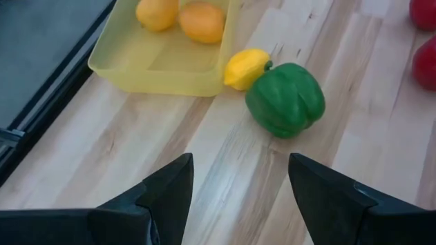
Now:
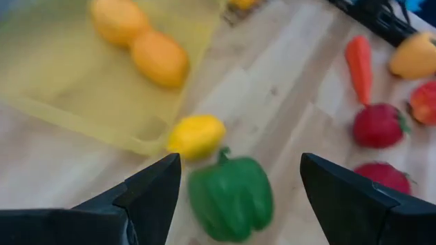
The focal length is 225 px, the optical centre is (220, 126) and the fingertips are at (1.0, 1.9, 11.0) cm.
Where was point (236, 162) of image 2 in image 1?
[280, 68]
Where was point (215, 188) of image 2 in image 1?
[265, 89]
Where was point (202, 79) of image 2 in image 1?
[241, 28]
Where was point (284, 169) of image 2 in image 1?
[338, 77]
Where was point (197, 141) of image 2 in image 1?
[245, 70]
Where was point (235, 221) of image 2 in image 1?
[289, 112]
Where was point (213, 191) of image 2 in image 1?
[263, 92]
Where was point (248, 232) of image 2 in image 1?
[303, 121]
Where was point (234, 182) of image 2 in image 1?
[282, 83]
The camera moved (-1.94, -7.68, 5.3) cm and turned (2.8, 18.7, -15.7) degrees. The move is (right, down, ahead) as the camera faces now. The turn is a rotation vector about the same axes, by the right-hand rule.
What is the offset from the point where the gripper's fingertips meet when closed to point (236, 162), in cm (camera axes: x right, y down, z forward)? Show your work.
Same point in image 1: (280, 68)
Lens distortion: small
Corrected for the turn = (280, 68) rotated by (-2.8, -18.7, 15.7) degrees = (217, 89)
Disparity in y = 89 − 162 = -73 px
Pixels from centre = 89 − 126 = -37 px
Depth = (focal length × move down − pixels from centre × move ahead) / disparity = (225 × (-7.68) − (-37) × 5.3) / (-73) = (-1728 − (-196.1)) / (-73) = -1531.9 / (-73) = 21.0 cm
Right of the camera = (x − centre x) × depth / focal length = (236 − 220) × 21.0 / 225 = 1.5 cm
Down from the camera = (y − centre y) × depth / focal length = (162 − 126) × 21.0 / 225 = 3.4 cm
Offset = (right, down, depth) − fingertips = (1.5, 3.4, 21.0) − (1.0, 1.9, 11.0) = (0.5, 1.5, 10.0) cm
Is that point where the fingertips would close? no
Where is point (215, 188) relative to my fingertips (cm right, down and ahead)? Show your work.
Same point in image 1: (265, 89)
Lens distortion: small
Corrected for the turn = (265, 89) rotated by (-2.8, -18.7, 15.7) degrees = (198, 104)
Disparity in y = 104 − 188 = -84 px
Pixels from centre = 104 − 126 = -22 px
Depth = (focal length × move down − pixels from centre × move ahead) / disparity = (225 × (-7.68) − (-22) × 5.3) / (-84) = (-1728 − (-116.6)) / (-84) = -1611.4 / (-84) = 19.2 cm
Right of the camera = (x − centre x) × depth / focal length = (215 − 220) × 19.2 / 225 = -0.4 cm
Down from the camera = (y − centre y) × depth / focal length = (188 − 126) × 19.2 / 225 = 5.3 cm
Offset = (right, down, depth) − fingertips = (-0.4, 5.3, 19.2) − (1.0, 1.9, 11.0) = (-1.4, 3.4, 8.2) cm
Is that point where the fingertips would close? no
